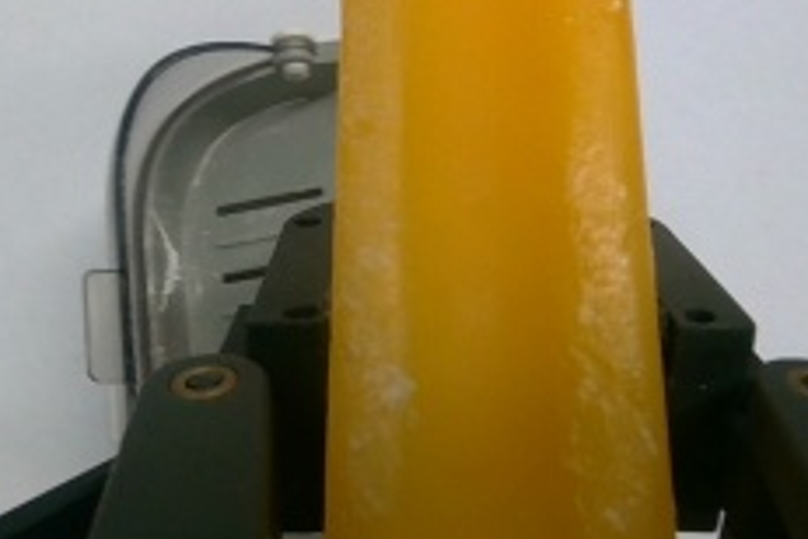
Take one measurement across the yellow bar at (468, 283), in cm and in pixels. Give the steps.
Real span ~ 3.2 cm
Opposite edges: (337, 283), (652, 283)
Span in pixels = 652 - 337 = 315 px
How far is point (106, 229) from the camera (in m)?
0.200
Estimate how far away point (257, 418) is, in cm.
7.2
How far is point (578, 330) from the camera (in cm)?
7.5
